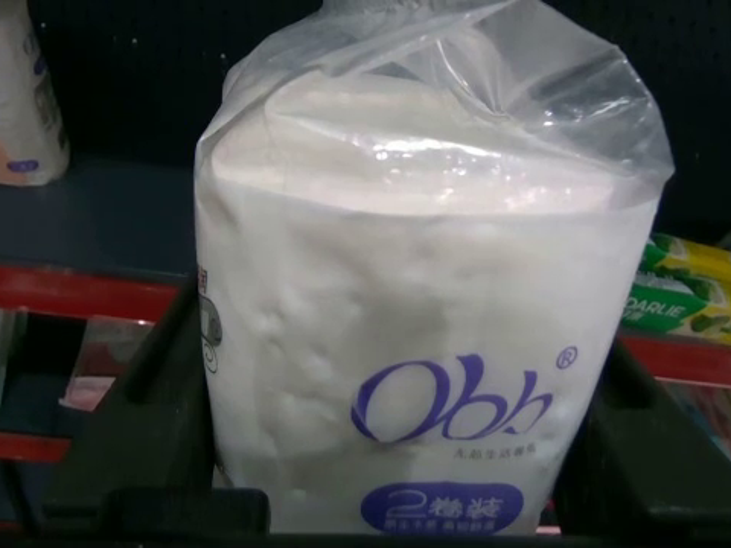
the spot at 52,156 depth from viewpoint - 16.3 inches
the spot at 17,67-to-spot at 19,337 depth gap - 14.0 inches
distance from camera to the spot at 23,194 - 16.2 inches
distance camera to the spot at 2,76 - 13.3 inches
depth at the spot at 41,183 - 16.5 inches
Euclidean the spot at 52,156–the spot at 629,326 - 20.6 inches
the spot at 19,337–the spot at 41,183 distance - 15.8 inches
